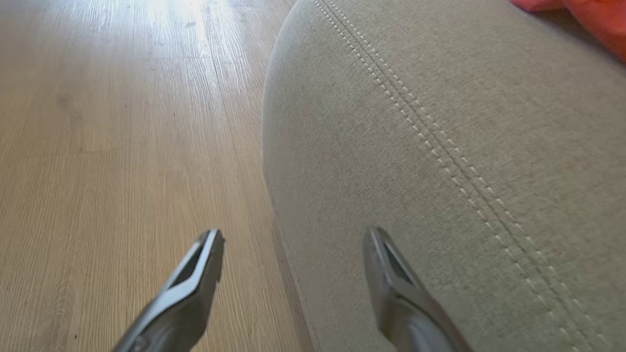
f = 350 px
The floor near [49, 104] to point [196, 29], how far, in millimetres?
approx. 407 mm

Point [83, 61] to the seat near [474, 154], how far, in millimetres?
approx. 853 mm

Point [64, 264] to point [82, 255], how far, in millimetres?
approx. 23 mm

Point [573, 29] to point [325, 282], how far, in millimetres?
approx. 227 mm

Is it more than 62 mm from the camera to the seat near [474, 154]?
yes

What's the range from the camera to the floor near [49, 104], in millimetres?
approx. 631 mm

